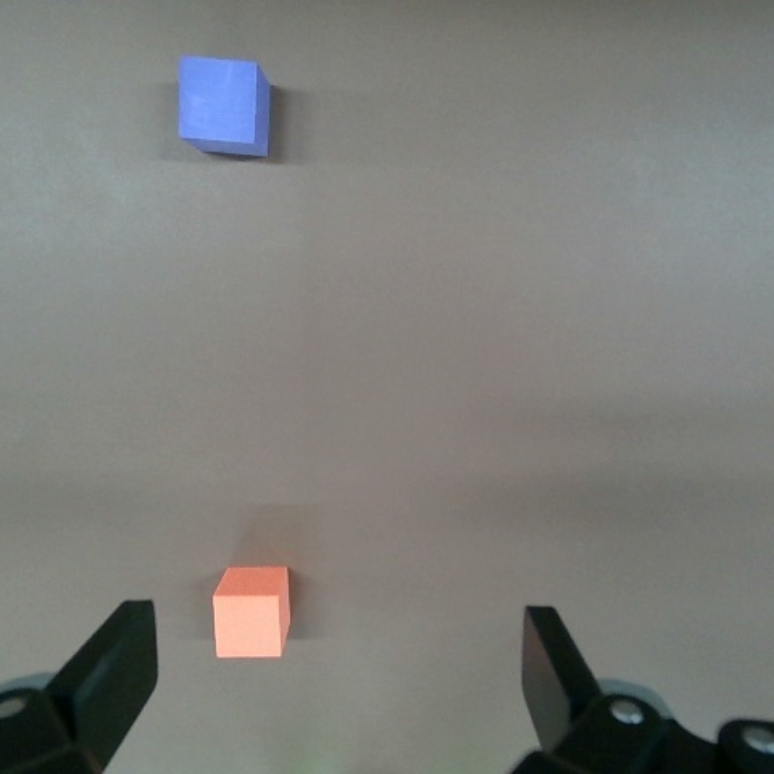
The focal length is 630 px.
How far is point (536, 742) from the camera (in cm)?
66.6
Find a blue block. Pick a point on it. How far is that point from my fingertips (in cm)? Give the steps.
Where the fingertips would meet: at (345, 616), depth ≈ 16.4 cm
Blue block: at (223, 92), depth ≈ 48.0 cm
Ahead = object depth - fingertip depth = 48.0 - 16.4 = 31.6 cm
Right of the fingertips ≈ -11.5 cm
Down from the fingertips ≈ -28.9 cm
Straight-line distance = sqrt(ahead^2 + right^2 + down^2) = sqrt(31.6^2 + (-11.5)^2 + (-28.9)^2) = 44.3 cm
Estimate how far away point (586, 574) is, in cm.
63.0
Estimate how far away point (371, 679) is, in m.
0.65
